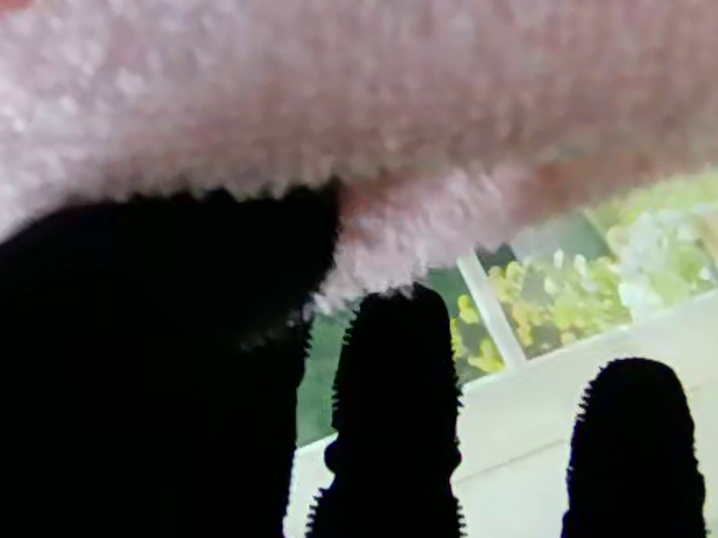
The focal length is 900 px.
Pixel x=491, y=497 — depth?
19.8 inches

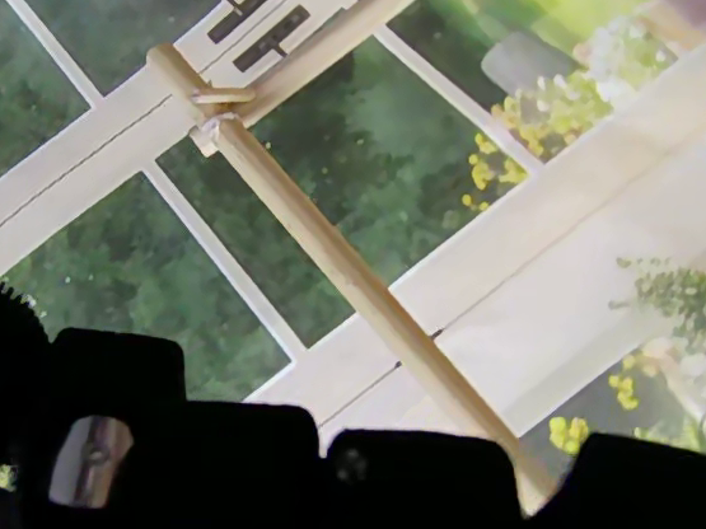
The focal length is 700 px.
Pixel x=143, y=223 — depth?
21.7 inches

